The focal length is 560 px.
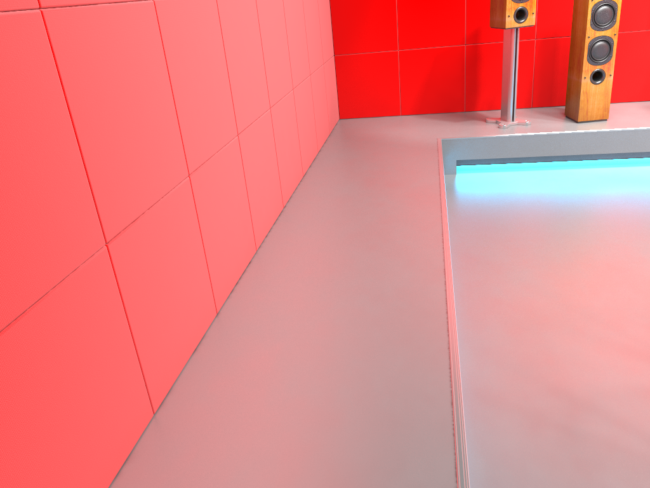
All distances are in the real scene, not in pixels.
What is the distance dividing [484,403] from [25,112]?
149 cm

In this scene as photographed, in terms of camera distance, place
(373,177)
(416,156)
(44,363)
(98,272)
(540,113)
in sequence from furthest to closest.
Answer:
(540,113) > (416,156) > (373,177) > (98,272) > (44,363)

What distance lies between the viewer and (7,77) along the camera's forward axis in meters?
0.99

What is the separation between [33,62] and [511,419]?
5.10 feet

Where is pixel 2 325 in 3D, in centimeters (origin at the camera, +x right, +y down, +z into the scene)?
(-56, 14, 97)

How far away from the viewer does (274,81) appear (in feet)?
8.87

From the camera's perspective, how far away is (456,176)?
3794 millimetres

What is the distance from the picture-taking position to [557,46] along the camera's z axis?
4122mm

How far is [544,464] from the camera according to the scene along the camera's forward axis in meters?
1.54

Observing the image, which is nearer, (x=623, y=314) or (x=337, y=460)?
(x=337, y=460)

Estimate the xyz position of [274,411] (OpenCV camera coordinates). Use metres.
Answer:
(-0.13, 0.44, 1.46)

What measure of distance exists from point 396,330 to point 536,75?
3216mm

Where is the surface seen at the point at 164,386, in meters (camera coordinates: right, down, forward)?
(-0.44, 0.39, 1.55)

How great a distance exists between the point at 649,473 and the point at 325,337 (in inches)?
37.3

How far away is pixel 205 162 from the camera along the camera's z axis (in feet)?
6.11

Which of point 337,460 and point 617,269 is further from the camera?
point 617,269

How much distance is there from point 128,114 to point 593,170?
10.4 ft

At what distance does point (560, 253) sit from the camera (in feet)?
8.70

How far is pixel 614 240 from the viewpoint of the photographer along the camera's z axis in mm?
2720

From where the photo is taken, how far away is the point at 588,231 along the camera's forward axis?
284 centimetres

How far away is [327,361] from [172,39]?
104 centimetres

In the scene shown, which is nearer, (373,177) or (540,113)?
(373,177)

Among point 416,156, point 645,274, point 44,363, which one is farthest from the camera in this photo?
point 416,156
